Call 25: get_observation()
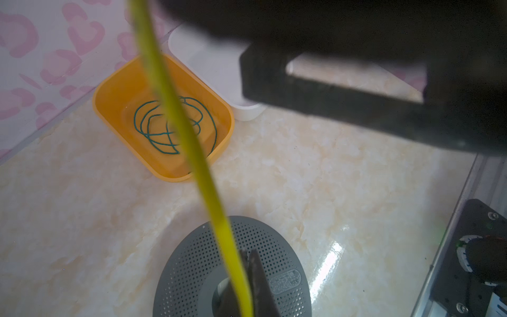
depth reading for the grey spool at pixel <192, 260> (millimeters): 238
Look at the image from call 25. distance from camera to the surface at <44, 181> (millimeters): 332
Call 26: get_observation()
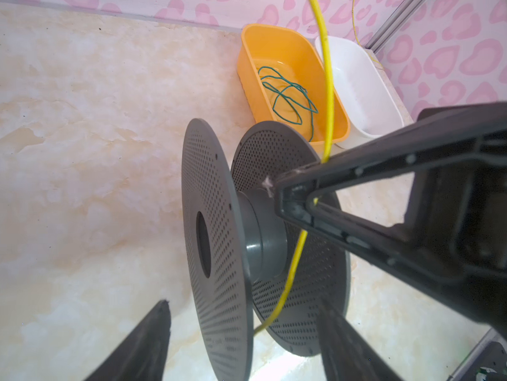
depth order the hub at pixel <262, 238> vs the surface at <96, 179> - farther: surface at <96, 179>
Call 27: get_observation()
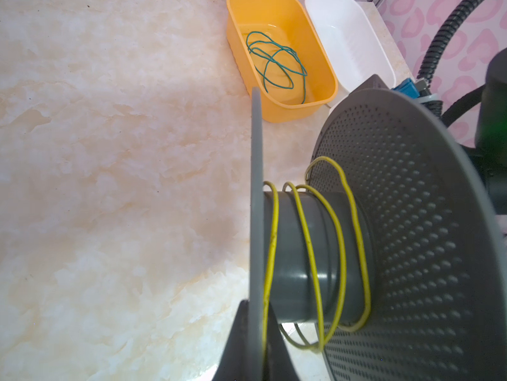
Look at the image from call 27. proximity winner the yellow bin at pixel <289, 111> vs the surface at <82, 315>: surface at <82, 315>
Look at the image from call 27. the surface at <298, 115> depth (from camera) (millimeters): 396
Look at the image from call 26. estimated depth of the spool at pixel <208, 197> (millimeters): 142
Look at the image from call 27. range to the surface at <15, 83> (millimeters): 299
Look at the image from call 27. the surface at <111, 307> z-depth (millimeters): 264
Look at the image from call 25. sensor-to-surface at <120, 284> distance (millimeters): 285
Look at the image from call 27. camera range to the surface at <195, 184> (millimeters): 335
